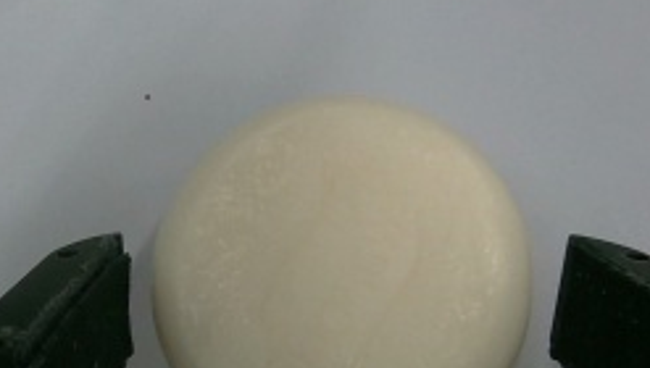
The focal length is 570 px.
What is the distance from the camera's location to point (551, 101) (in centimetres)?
14.7

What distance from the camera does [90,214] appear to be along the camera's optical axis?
132mm

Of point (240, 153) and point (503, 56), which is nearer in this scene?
point (240, 153)

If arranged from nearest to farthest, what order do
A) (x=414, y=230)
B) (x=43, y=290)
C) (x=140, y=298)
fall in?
(x=43, y=290)
(x=414, y=230)
(x=140, y=298)

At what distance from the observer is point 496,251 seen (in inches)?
3.67

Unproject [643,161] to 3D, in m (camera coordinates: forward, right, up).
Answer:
(0.142, 0.076, 0.005)

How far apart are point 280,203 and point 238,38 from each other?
7.1 cm

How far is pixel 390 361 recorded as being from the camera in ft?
0.283

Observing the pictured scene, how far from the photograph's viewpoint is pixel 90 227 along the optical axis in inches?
5.16

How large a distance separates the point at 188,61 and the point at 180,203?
63 millimetres

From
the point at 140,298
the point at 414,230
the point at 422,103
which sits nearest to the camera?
the point at 414,230

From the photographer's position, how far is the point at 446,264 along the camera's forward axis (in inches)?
3.62

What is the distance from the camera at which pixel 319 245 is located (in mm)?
92

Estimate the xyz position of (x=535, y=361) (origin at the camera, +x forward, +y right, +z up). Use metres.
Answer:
(0.125, 0.046, -0.039)

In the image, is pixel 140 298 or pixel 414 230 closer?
pixel 414 230

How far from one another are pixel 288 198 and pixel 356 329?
24 mm

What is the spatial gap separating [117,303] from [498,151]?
0.097 metres

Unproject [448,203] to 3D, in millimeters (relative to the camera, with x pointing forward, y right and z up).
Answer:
(96, 20, -3)

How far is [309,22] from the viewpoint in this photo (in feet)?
0.503

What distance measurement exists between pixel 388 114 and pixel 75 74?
87mm

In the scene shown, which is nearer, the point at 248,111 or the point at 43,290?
the point at 43,290

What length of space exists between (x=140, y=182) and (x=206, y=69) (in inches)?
1.34

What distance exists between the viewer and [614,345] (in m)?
0.082
